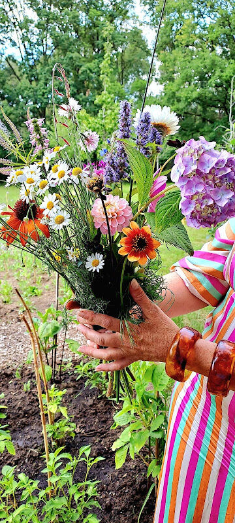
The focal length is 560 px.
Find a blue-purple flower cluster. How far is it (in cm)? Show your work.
Pixel: (120, 153)
Opposite edges: (113, 182), (128, 102)
Apparent size = √((128 - 113)² + (182 - 102)²) = 81 px
Real size ≈ 11.8 cm
Distance = focal length · real size / apparent size = 560 · 11.8 / 81 = 81.6 cm
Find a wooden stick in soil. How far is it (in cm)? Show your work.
Pixel: (39, 397)
Opposite edges: (23, 314), (49, 496)
Apparent size = √((49 - 23)² + (496 - 314)²) = 184 px
Real size ≈ 44.6 cm
Distance = focal length · real size / apparent size = 560 · 44.6 / 184 = 135.7 cm
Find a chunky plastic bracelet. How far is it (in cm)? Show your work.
Pixel: (181, 354)
Opposite edges: (173, 378), (189, 327)
Apparent size = √((189 - 173)² + (378 - 327)²) = 53 px
Real size ≈ 7.8 cm
Distance = focal length · real size / apparent size = 560 · 7.8 / 53 = 82.4 cm
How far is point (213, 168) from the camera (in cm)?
72.4
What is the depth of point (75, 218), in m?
0.83
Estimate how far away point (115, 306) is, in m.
0.89
